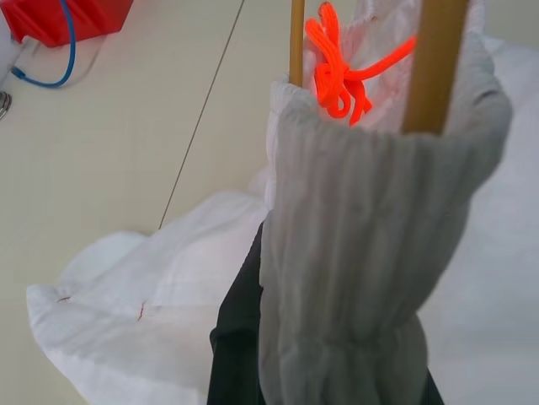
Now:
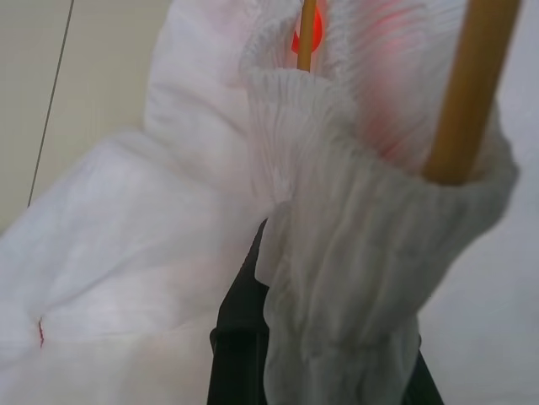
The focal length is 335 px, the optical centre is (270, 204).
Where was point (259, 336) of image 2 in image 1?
on the gripper
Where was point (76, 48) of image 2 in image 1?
[228, 81]
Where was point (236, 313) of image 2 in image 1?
on the gripper
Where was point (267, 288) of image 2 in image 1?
on the gripper
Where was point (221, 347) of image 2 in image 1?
on the gripper
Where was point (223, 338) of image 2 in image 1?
on the gripper
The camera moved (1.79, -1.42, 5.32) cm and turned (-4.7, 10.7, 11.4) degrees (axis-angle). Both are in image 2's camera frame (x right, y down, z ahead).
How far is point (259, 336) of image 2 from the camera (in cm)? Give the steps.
Match in image 1: it moves with the camera, so can't triangulate
Depth ≈ 6.4 cm
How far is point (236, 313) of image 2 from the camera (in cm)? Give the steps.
Match in image 1: it moves with the camera, so can't triangulate
Depth ≈ 6.6 cm
